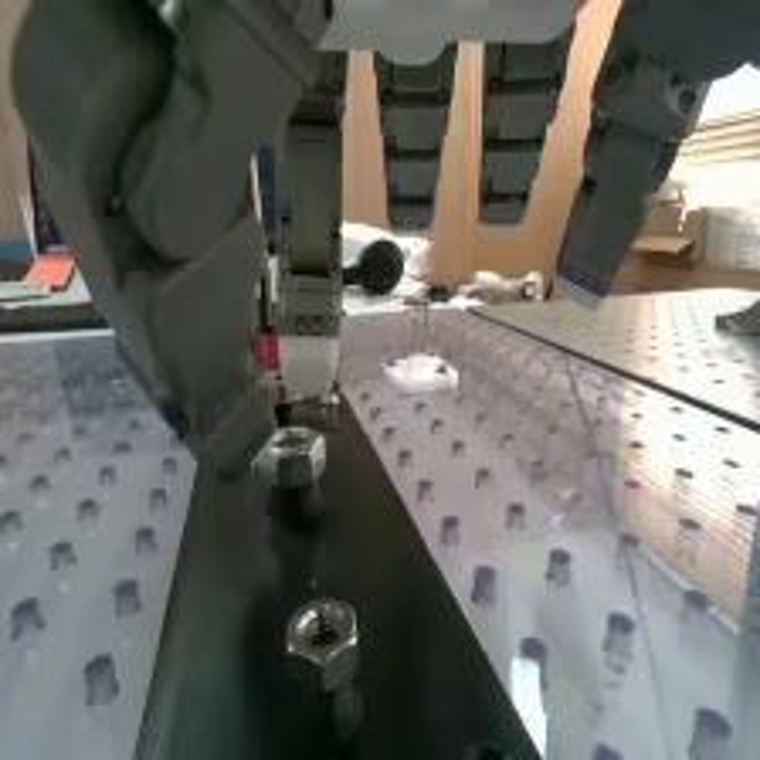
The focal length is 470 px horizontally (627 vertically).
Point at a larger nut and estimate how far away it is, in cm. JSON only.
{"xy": [324, 636], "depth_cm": 8.6}
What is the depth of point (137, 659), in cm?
10.9
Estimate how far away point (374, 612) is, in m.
0.11
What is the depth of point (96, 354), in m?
0.37
